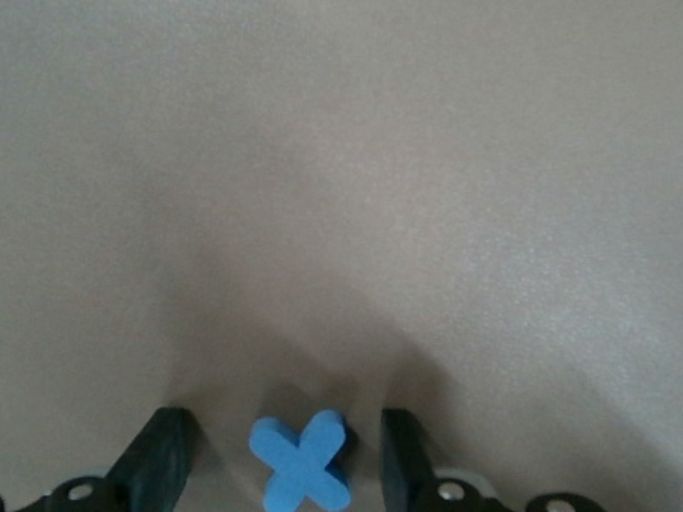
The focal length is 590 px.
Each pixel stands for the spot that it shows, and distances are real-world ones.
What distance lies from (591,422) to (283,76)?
11.8 cm

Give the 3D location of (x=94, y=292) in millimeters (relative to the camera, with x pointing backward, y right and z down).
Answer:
(-147, -63, 9)

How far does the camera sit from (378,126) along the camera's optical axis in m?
0.14

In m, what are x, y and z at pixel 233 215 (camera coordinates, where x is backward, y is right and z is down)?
(-0.145, -0.027, -0.010)

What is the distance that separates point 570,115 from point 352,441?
3.88 inches

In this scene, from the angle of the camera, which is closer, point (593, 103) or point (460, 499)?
point (460, 499)

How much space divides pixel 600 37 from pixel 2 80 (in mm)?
146

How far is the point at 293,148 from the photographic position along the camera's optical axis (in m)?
0.14

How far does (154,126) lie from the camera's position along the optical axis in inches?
5.56

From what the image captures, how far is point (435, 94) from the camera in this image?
0.14 metres

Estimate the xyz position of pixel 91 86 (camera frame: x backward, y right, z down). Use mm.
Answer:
(-139, -61, -41)

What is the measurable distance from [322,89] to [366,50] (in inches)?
0.55

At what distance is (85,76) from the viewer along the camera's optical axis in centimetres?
13.9

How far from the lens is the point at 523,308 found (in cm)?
15.0

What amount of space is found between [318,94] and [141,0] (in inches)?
1.90

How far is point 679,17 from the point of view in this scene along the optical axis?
141 mm

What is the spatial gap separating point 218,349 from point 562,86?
10.7 centimetres

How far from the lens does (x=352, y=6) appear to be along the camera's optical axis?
0.14 meters

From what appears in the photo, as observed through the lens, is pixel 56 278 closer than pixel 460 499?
No

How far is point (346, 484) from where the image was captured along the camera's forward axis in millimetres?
150

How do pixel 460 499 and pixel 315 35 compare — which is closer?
pixel 460 499
